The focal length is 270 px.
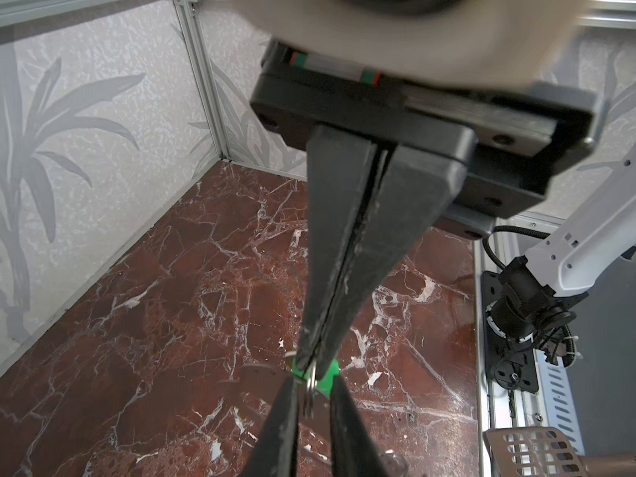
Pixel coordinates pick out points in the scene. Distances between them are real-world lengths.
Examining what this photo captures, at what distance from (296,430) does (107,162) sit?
2.146ft

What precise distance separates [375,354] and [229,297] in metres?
0.281

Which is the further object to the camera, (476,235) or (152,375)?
(152,375)

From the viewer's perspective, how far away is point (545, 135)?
0.245ft

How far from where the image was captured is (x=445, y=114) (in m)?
0.076

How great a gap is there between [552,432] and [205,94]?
3.078 ft

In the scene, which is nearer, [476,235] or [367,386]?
[476,235]

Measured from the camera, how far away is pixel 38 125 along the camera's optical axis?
1.387ft

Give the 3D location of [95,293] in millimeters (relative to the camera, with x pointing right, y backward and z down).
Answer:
(-430, -508, 100)

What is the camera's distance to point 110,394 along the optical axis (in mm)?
402

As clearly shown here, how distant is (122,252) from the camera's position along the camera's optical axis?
573mm

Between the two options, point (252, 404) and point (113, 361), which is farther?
point (113, 361)

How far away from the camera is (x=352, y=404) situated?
78mm

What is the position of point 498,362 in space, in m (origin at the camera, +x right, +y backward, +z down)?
(0.280, -0.422, 0.181)

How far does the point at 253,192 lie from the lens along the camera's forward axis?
0.703 meters

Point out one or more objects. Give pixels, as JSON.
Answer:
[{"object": "keyring", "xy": [309, 394]}]

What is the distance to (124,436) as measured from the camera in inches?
14.57

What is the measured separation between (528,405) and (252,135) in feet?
2.688
